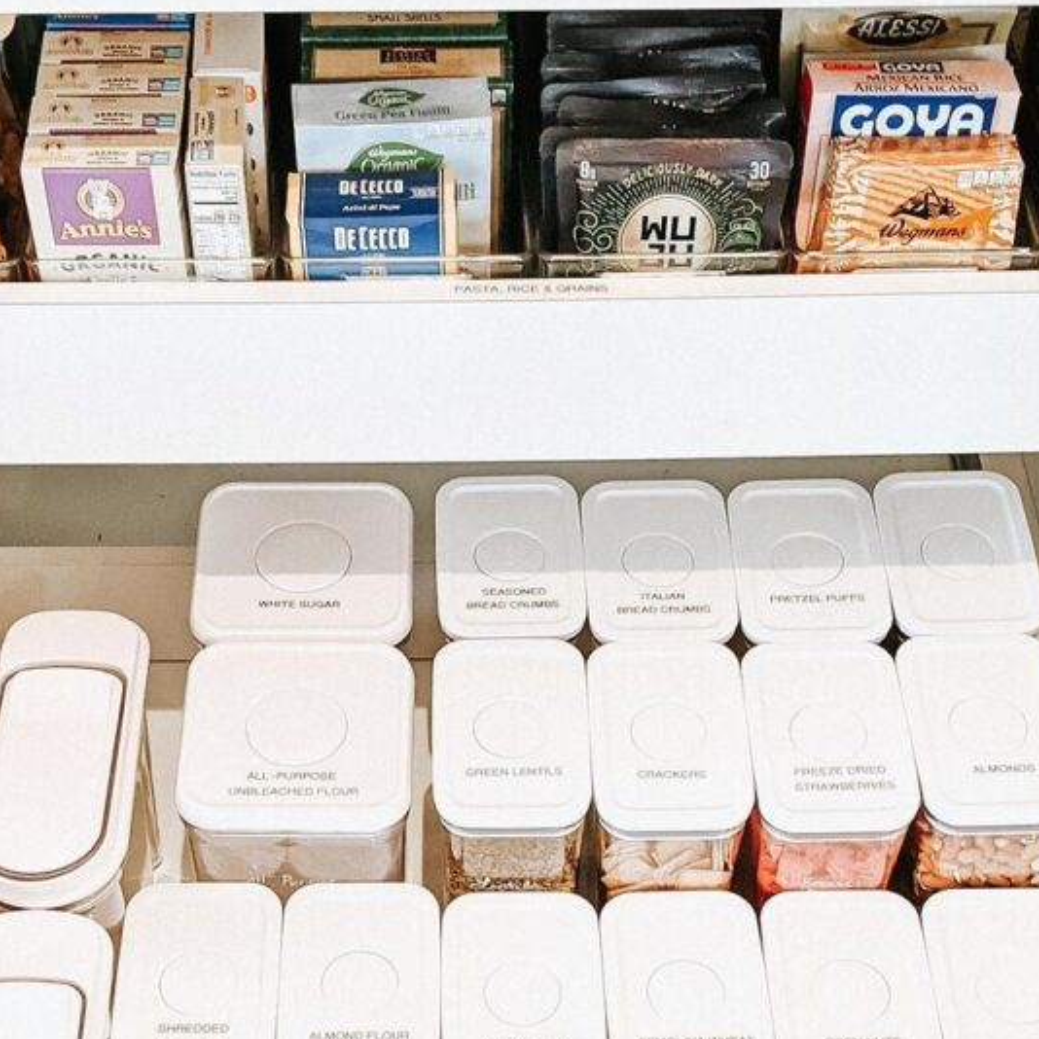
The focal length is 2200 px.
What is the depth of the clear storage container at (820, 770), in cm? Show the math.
Endpoints: (830, 643), (830, 891)
Physical size ≈ 17.6 cm
Apparent size = 891 - 643 = 248 px
Distance = focal length × physical size / apparent size = 2200 × 17.6 / 248 = 156.1 cm
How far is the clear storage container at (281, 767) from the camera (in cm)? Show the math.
Endpoints: (285, 643), (285, 894)
Physical size ≈ 17.9 cm
Apparent size = 894 - 643 = 251 px
Distance = focal length × physical size / apparent size = 2200 × 17.9 / 251 = 156.9 cm
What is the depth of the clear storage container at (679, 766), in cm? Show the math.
Endpoints: (666, 639), (677, 891)
Physical size ≈ 17.9 cm
Apparent size = √((677 - 666)² + (891 - 639)²) = 252 px
Distance = focal length × physical size / apparent size = 2200 × 17.9 / 252 = 156.3 cm
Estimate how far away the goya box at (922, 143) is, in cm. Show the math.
Endpoints: (798, 166), (1023, 166)
Physical size ≈ 14.3 cm
Apparent size = 1023 - 798 = 225 px
Distance = focal length × physical size / apparent size = 2200 × 14.3 / 225 = 139.8 cm
